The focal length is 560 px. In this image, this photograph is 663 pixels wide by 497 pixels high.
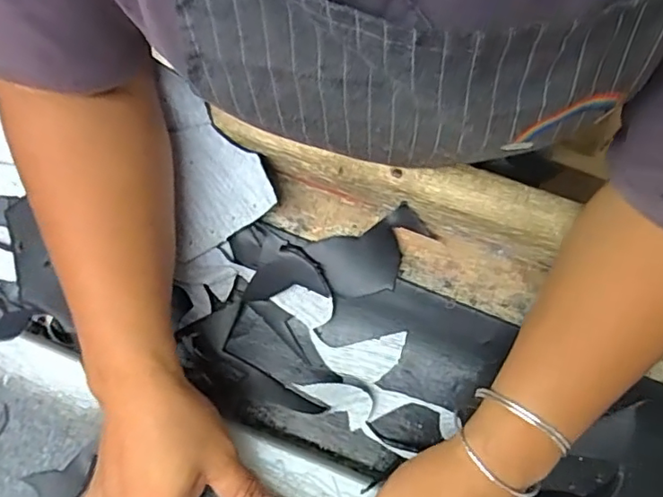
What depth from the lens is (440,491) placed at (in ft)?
1.037

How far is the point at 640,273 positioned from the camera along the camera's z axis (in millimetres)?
291

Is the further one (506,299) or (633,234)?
(506,299)

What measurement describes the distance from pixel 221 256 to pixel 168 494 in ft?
0.570

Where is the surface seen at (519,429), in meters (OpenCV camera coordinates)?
(0.106, 0.102, 0.309)

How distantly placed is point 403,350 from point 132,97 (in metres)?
0.260

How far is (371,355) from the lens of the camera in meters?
0.424

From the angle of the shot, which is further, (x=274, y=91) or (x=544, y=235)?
(x=544, y=235)

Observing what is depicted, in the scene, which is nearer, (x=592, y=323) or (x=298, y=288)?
(x=592, y=323)

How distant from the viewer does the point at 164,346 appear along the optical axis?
35.8cm

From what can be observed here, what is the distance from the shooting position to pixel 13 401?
413 millimetres

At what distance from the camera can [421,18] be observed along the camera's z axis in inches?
9.26

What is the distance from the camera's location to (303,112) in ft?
0.932

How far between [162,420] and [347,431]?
0.140m

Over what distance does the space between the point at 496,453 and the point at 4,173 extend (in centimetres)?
41.7

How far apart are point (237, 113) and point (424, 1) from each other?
116 mm

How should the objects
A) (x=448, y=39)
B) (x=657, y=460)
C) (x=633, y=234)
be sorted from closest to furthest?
(x=448, y=39), (x=633, y=234), (x=657, y=460)

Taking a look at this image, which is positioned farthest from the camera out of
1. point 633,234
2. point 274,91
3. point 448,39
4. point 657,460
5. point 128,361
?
point 657,460

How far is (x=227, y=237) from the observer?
434 mm

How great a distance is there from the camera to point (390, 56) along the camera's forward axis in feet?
0.715

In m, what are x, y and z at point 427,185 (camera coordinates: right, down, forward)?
(0.070, -0.046, 0.402)

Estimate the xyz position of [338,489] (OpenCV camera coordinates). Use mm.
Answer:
(5, 161, 377)
